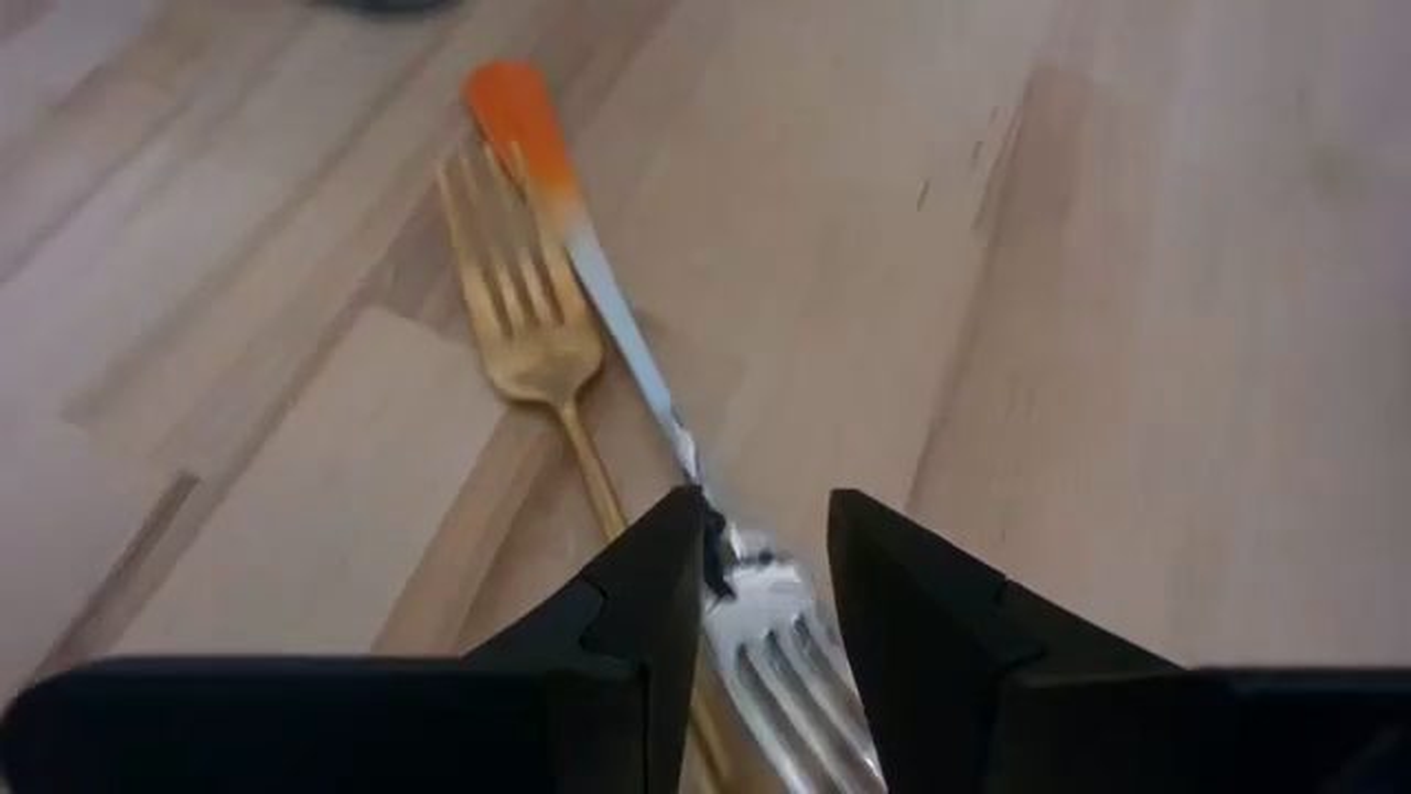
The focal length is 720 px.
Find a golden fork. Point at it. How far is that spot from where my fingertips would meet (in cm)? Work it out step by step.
Where the fingertips would meet: pixel (776, 528), depth ≈ 11.0 cm
Golden fork: pixel (532, 318), depth ≈ 17.0 cm
Forward = object depth − fingertip depth = 17.0 − 11.0 = 6.0 cm
Right of the fingertips ≈ -5.2 cm
Down from the fingertips ≈ -3.9 cm
Distance = √(forward² + right² + down²) = √(6.0² + (-5.2)² + (-3.9)²) = 8.8 cm
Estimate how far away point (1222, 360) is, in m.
0.193
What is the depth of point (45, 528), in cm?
14.0
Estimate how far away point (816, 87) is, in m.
0.211
